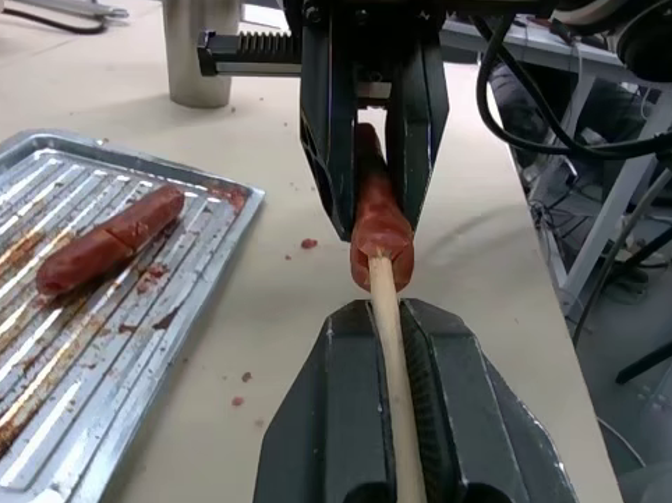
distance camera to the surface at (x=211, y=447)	172 mm
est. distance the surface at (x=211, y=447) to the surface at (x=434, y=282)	145 mm
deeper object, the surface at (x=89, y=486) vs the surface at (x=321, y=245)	The surface at (x=321, y=245)
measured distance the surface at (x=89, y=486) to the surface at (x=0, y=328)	86 mm
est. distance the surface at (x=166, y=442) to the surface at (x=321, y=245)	142 mm
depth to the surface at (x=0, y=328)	203 mm
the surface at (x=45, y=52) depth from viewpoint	508 mm
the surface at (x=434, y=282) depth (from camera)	276 mm
